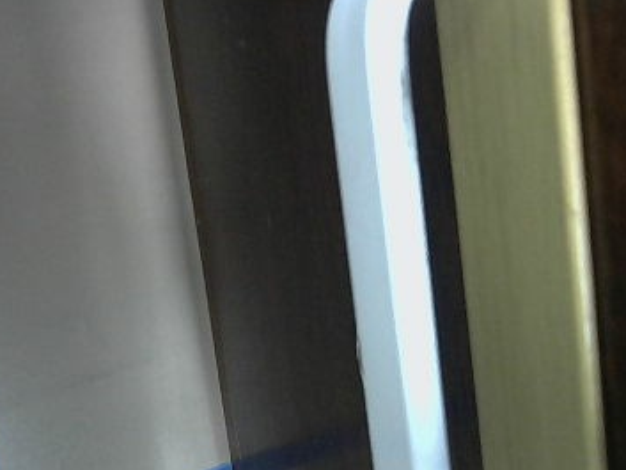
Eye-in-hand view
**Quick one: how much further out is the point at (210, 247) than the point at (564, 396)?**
0.133 m

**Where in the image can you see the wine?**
no wine in this image

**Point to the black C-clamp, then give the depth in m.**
not visible

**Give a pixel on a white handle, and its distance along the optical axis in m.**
(385, 320), 0.135 m

